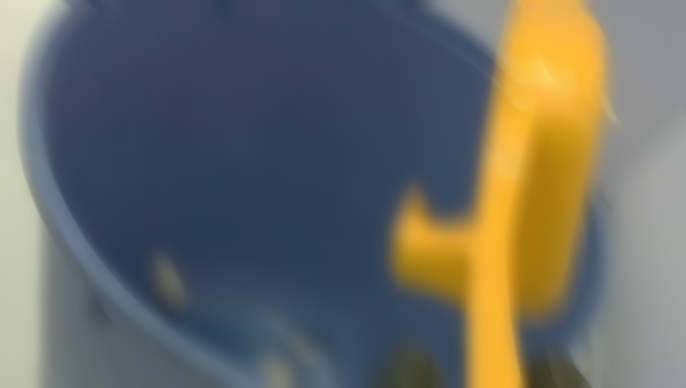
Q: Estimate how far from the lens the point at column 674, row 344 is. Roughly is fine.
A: Roughly 60 cm.
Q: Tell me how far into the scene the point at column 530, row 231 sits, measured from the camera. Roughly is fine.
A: Roughly 19 cm.
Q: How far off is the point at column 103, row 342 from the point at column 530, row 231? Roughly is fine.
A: Roughly 17 cm.
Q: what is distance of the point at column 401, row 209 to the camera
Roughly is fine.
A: Roughly 47 cm.
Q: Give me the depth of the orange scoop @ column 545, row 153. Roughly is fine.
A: Roughly 19 cm.
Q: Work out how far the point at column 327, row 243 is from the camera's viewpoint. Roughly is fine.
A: Roughly 51 cm.
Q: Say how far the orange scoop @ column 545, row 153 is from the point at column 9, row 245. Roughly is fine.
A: Roughly 45 cm.
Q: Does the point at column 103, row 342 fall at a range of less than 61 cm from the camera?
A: Yes.
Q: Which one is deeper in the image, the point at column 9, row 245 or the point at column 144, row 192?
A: The point at column 9, row 245.
